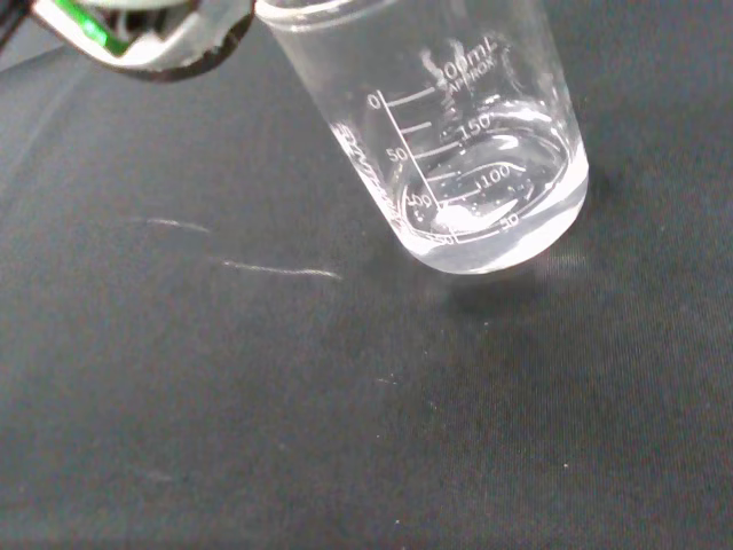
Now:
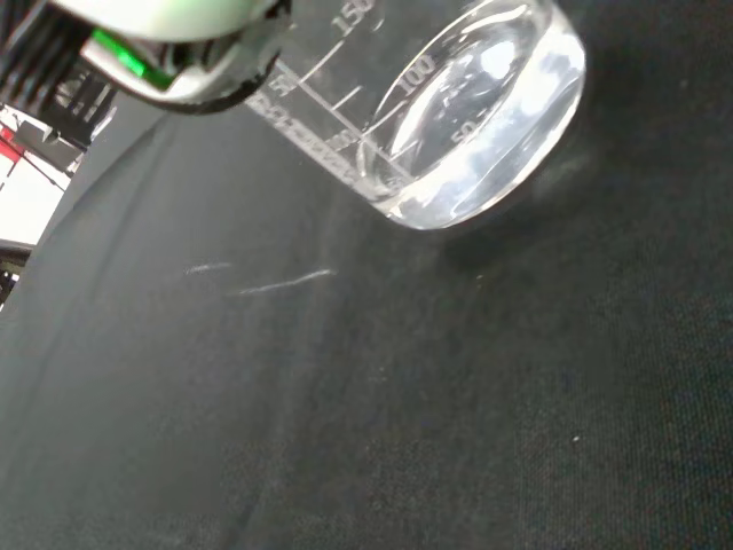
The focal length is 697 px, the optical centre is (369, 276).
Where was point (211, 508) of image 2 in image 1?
[204, 455]
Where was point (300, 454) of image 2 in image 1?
[307, 427]
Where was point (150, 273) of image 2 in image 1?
[93, 206]
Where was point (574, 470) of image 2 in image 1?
[561, 486]
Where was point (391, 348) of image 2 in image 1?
[400, 360]
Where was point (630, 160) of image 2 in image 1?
[617, 273]
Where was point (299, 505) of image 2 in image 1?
[308, 469]
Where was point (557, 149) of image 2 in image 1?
[558, 243]
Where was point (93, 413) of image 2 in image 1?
[26, 334]
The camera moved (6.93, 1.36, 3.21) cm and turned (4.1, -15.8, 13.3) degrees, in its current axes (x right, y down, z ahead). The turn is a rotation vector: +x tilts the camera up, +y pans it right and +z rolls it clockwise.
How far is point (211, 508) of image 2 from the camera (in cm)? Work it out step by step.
In image 1: (204, 455)
Lens distortion: small
Corrected for the turn = (204, 455) rotated by (-4.1, 15.8, -13.3) degrees = (447, 517)
Disparity in x = 447 - 211 = 236 px
Pixels from centre = 447 - 369 = 78 px
Depth = (focal length * move right - pixels from centre * move ahead) / disparity = (697 * 6.93 - 78 * 3.21) / 236 = (4830.21 - 250.38) / 236 = 4579.83 / 236 = 19.4 cm
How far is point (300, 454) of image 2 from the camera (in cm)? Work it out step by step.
In image 1: (307, 427)
Lens distortion: small
Corrected for the turn = (307, 427) rotated by (-4.1, 15.8, -13.3) degrees = (544, 472)
Disparity in x = 544 - 300 = 244 px
Pixels from centre = 544 - 369 = 175 px
Depth = (focal length * move right - pixels from centre * move ahead) / disparity = (697 * 6.93 - 175 * 3.21) / 244 = (4830.21 - 561.75) / 244 = 4268.46 / 244 = 17.5 cm
